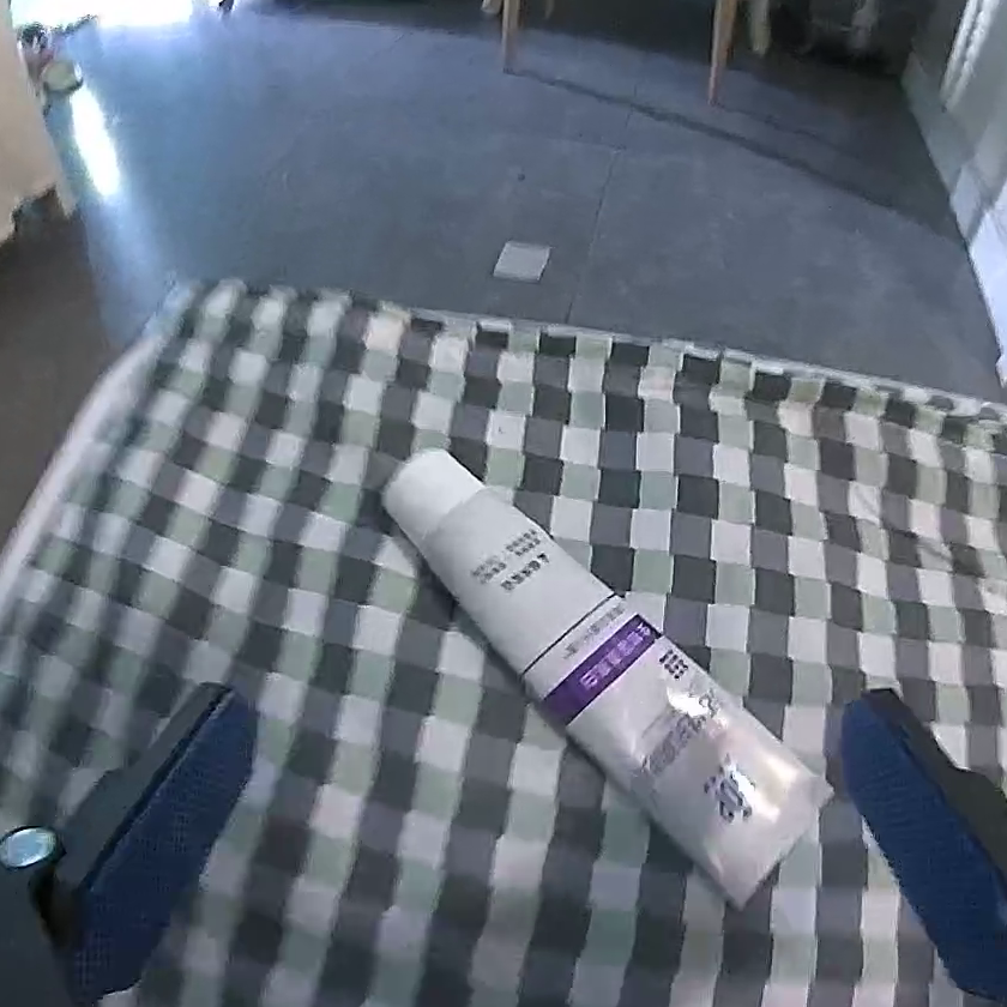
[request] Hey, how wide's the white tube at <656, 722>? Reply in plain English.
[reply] Approximately 3 cm.
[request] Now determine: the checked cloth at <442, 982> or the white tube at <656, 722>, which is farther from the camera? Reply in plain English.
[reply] the white tube
